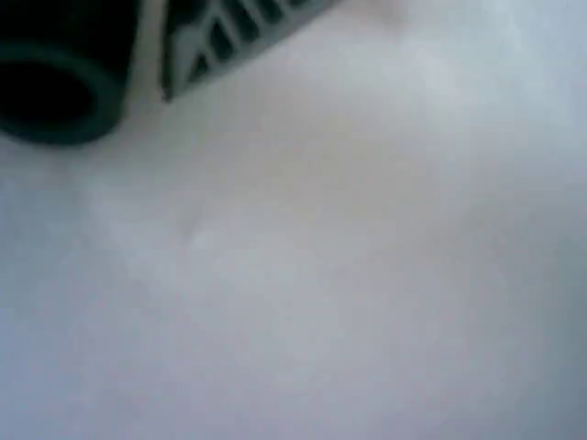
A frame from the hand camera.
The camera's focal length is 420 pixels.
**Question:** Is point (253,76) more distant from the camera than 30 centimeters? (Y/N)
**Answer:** N

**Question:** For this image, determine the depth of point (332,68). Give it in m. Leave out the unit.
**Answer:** 0.119

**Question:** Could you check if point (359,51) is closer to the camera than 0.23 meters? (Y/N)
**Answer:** Y

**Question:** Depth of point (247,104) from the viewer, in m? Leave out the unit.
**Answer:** 0.126

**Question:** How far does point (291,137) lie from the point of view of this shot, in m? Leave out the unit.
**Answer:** 0.130

